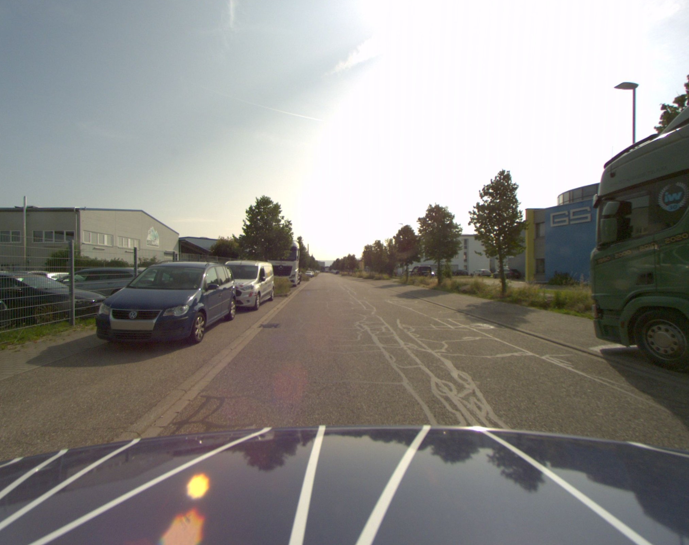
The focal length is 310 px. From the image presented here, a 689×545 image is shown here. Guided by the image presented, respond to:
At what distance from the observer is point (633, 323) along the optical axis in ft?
17.4

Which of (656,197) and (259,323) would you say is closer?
(656,197)

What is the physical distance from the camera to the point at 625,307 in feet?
18.0

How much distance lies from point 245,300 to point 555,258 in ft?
94.1

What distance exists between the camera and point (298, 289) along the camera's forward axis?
22.7m

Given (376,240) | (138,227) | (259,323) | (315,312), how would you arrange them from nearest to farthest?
(259,323) → (315,312) → (138,227) → (376,240)

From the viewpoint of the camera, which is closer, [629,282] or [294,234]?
[629,282]

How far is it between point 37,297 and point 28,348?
106 cm

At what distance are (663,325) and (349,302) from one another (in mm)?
10635

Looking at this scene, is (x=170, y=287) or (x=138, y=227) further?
(x=138, y=227)

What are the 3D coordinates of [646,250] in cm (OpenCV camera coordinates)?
(455, -33, 505)

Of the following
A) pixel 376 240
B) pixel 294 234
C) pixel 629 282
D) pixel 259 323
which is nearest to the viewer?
pixel 629 282

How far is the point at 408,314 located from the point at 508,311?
12.3ft

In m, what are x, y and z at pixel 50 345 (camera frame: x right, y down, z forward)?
(-6.02, 1.49, 5.90)

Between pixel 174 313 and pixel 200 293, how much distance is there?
934 mm

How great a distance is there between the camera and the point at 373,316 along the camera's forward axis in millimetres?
10737

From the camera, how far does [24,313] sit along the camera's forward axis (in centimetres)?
563

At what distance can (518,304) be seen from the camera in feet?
42.0

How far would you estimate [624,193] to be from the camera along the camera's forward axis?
214 inches

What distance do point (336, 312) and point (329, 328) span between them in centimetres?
310

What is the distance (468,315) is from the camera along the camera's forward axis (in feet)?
36.9

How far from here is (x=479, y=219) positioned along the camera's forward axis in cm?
1518

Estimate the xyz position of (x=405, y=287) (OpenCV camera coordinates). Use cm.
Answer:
(468, 122, 2478)
